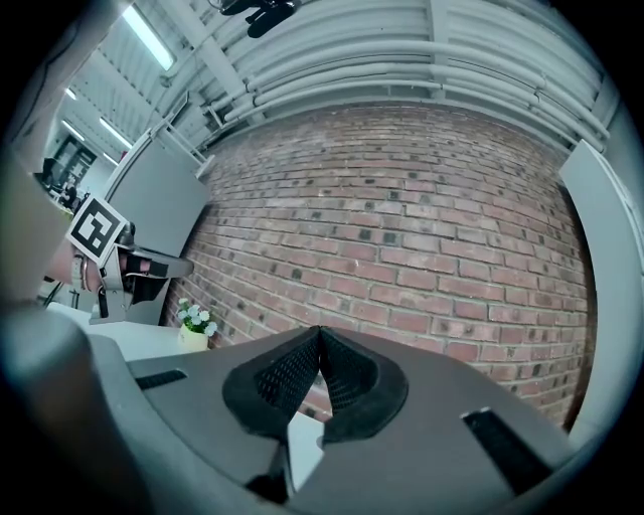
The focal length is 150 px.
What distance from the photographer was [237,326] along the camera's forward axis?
502 mm

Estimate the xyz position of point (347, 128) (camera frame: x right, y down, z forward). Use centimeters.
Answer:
(14.8, -74.7, 73.5)

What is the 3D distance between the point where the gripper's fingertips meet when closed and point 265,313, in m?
0.452

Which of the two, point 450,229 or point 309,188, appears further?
point 309,188

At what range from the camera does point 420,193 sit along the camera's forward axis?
468 mm

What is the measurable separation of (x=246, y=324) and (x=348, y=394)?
0.547 meters

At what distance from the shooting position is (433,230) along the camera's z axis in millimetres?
414

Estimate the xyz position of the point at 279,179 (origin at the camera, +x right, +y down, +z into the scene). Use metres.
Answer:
(-0.223, -0.393, 0.725)

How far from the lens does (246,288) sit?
1.807 feet

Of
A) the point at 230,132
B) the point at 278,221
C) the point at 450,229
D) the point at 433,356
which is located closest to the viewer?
the point at 433,356

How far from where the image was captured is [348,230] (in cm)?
50.4

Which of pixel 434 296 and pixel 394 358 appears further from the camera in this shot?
pixel 434 296

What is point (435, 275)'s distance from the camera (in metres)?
0.373

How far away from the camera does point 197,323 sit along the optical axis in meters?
0.411

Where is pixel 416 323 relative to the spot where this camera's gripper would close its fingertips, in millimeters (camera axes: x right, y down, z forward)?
(256, 128, 242)

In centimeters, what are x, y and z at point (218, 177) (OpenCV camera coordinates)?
(-84.1, -63.4, 102.0)

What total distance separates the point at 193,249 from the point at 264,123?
1.424 m

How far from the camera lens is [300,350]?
0.080 meters

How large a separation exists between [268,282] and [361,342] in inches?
19.65

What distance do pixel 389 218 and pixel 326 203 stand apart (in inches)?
9.59

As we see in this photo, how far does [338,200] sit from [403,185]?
25.1 centimetres

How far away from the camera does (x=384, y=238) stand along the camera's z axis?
1.498ft

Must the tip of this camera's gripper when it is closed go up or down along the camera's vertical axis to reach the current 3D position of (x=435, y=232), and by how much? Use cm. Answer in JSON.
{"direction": "up", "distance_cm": 12.3}

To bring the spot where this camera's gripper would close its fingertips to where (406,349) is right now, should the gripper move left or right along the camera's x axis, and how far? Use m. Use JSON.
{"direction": "right", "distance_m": 0.055}

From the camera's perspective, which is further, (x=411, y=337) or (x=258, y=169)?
(x=258, y=169)

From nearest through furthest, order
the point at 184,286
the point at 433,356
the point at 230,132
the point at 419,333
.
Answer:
1. the point at 433,356
2. the point at 419,333
3. the point at 184,286
4. the point at 230,132

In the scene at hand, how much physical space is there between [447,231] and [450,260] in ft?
0.308
